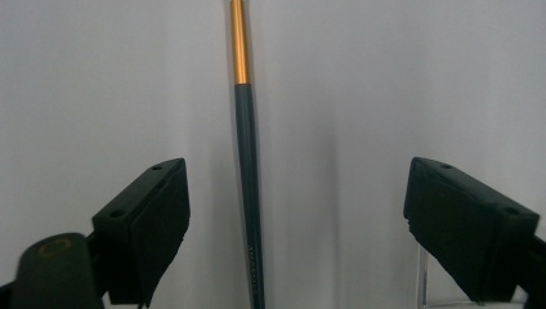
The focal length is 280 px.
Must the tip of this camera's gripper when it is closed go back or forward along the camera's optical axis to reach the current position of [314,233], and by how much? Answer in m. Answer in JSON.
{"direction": "forward", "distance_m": 0.023}

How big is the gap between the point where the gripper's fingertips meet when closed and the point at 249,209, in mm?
31

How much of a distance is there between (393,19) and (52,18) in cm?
15.1

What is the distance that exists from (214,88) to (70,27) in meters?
0.065

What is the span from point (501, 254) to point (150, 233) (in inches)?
3.17

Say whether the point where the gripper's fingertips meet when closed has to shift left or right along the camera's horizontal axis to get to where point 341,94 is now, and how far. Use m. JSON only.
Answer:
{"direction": "right", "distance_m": 0.024}

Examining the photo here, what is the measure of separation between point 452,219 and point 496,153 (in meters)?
0.096

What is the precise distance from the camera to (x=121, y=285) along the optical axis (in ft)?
0.208

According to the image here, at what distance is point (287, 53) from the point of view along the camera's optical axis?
0.419ft

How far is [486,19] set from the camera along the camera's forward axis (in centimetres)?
13.5

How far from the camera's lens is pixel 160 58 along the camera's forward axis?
12.3 centimetres

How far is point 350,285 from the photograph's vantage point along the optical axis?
139 mm

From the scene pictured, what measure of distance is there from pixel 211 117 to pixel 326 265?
9.0 cm

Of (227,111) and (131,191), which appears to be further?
(227,111)

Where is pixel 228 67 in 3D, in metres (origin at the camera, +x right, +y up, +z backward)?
(-0.020, 0.039, -0.126)

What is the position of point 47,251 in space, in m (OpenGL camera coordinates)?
(-0.045, -0.019, -0.055)

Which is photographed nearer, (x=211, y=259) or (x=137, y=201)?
(x=137, y=201)

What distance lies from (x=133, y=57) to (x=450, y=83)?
5.84 inches

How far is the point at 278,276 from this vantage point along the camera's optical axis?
0.135 metres

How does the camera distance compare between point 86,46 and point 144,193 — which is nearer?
point 144,193

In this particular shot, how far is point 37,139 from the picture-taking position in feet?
0.397

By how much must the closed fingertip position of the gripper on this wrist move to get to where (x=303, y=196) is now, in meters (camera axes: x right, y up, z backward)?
(0.006, -0.013, -0.021)

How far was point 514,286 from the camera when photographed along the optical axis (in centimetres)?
6.4

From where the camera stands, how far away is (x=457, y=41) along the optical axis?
13.5 cm

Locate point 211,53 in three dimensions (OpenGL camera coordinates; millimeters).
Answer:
(-27, 45, -124)
